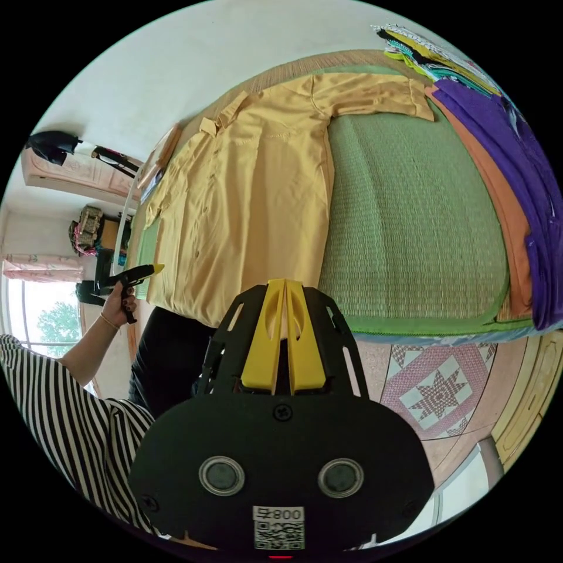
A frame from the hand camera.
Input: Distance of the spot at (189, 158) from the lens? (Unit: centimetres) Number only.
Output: 46.2
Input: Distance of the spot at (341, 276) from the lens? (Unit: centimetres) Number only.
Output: 20.6
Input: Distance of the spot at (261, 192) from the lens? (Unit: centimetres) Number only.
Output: 28.2
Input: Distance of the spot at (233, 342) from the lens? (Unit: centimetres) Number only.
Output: 7.3
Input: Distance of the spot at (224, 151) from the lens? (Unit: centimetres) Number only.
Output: 36.0
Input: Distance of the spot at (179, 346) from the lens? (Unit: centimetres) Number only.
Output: 40.7
